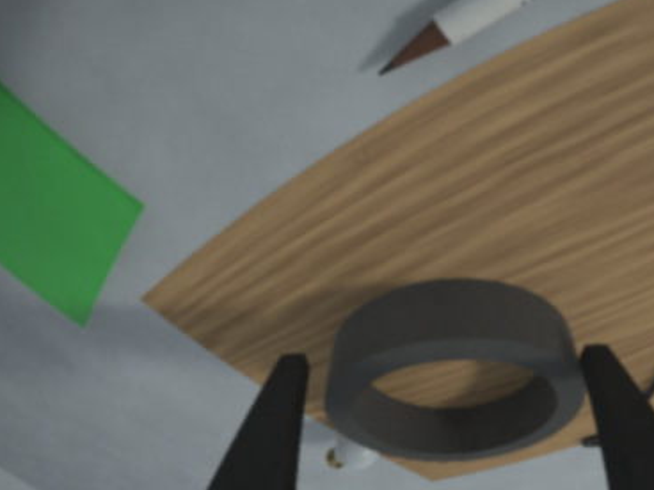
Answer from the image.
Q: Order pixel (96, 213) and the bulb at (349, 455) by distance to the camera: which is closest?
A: pixel (96, 213)
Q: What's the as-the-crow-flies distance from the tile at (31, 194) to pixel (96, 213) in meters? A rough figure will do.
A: 0.03 metres
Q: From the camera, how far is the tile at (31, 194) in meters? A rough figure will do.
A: 0.13 metres
